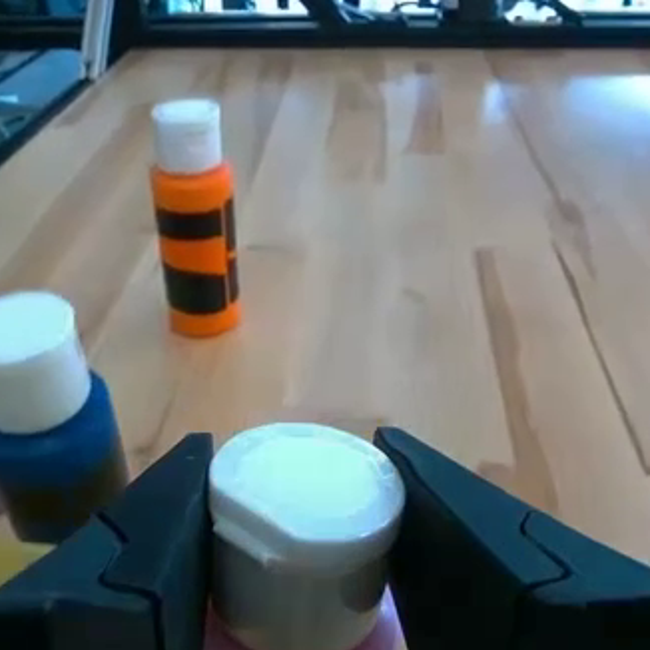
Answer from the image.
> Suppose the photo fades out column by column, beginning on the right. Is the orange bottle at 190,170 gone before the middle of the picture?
no
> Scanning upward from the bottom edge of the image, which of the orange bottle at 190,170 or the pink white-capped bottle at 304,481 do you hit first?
the pink white-capped bottle
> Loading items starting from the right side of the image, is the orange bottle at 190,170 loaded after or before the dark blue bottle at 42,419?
before
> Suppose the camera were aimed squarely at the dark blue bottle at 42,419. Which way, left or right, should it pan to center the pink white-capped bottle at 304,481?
right
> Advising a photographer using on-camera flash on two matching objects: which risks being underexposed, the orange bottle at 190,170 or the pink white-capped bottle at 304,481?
the orange bottle
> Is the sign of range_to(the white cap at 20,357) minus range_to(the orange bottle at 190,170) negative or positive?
negative
